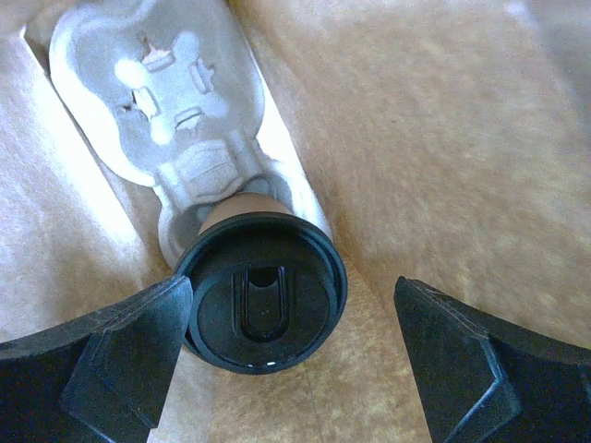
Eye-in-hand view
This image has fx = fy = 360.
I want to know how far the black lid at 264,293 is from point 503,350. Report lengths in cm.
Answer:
8.9 centimetres
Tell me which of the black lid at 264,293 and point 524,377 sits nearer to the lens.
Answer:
Point 524,377
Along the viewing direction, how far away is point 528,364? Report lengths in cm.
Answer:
6.4 centimetres
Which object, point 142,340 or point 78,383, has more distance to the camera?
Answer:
Point 142,340
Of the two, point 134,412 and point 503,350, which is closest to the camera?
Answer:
Point 503,350
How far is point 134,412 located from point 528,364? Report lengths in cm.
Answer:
9.4 centimetres
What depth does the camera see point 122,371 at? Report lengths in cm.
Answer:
8.9 centimetres
